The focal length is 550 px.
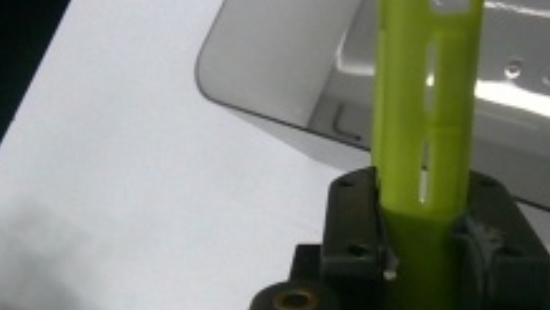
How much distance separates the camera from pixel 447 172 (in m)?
0.085

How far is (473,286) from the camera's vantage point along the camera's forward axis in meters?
0.077

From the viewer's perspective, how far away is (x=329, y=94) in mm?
343

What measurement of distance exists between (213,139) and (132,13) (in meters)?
0.159

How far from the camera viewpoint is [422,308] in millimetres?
89

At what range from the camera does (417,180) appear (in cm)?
8.6

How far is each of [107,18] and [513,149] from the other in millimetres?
363

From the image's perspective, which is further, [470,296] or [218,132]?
[218,132]

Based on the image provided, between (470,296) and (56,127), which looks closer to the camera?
(470,296)

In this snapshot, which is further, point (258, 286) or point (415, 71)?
point (258, 286)

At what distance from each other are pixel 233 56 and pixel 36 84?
0.306m

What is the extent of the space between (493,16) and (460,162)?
0.802 ft

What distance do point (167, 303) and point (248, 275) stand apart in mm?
64

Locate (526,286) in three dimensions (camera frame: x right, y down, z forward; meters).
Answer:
(0.034, 0.018, 0.070)

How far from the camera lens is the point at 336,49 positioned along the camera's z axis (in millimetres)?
349

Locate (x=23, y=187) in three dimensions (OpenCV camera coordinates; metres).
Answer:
(-0.204, 0.028, 0.486)

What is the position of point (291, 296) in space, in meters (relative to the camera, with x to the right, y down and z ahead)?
(0.002, 0.019, 0.073)

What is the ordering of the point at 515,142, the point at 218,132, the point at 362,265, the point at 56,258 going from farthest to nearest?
the point at 56,258, the point at 218,132, the point at 515,142, the point at 362,265

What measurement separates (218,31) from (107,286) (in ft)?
0.707

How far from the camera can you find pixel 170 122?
414mm

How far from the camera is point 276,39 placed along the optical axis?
301 millimetres

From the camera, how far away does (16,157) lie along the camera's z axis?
50.5 centimetres

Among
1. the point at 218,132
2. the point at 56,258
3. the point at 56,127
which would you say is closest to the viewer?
the point at 218,132
